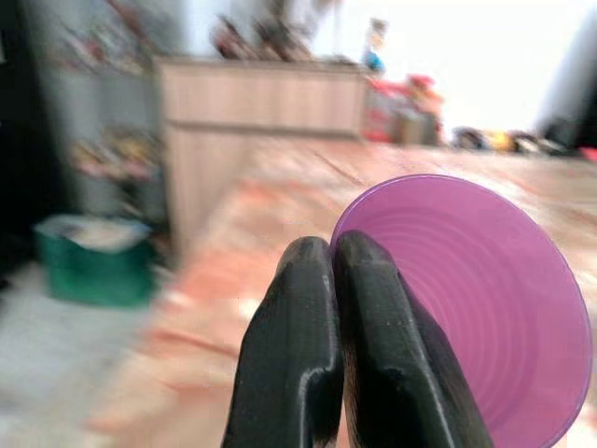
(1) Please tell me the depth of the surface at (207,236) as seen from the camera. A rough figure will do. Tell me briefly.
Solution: Somewhere near 0.43m.
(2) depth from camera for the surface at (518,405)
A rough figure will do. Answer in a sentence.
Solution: It's roughly 0.10m from the lens.
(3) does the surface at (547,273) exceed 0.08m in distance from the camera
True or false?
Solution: True
